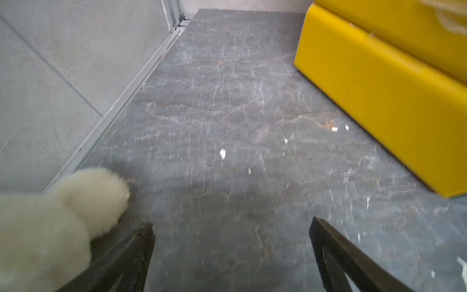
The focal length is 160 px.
Relative to the gripper, the white plush toy located at (50, 222) is on the left.
